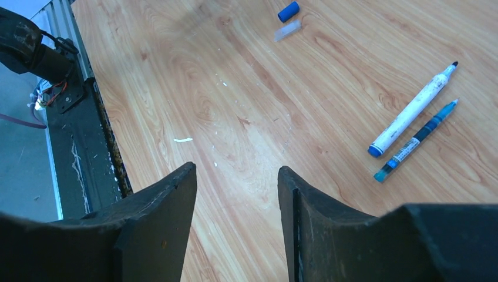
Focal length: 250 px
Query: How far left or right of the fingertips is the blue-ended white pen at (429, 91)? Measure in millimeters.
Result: 204 mm right to line up with the blue-ended white pen at (429, 91).
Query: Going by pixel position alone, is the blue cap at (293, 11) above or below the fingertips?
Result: The blue cap at (293, 11) appears above the fingertips in the photo.
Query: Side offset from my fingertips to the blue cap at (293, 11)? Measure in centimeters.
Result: From here, 7.5 cm right.
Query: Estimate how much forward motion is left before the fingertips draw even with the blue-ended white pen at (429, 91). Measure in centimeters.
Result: Approximately 13.2 cm.
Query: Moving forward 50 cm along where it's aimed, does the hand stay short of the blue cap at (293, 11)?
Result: No
